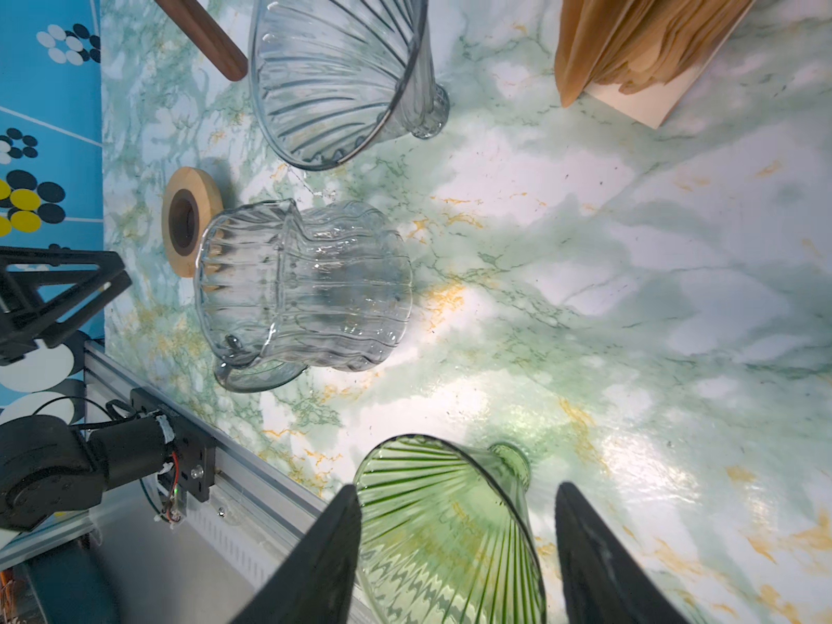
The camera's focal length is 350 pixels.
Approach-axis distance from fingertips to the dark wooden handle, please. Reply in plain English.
24.6 centimeters along the approach axis.
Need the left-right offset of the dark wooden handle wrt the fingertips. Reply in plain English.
For the dark wooden handle: 17.4 centimeters left.
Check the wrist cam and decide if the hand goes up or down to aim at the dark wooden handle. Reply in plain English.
Head up to aim at the dark wooden handle.
